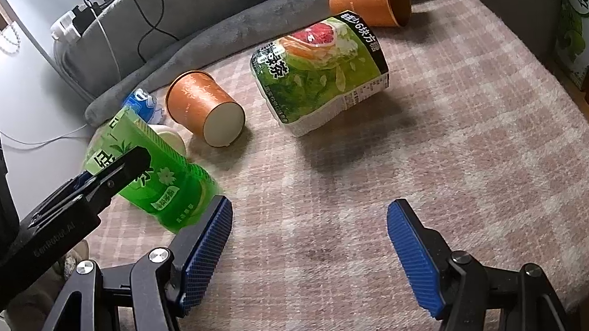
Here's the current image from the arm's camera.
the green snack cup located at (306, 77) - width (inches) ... 4
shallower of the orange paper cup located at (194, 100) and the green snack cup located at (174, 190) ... green snack cup
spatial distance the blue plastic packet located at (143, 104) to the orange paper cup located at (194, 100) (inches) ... 6
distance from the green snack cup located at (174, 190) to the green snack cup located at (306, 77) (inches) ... 5
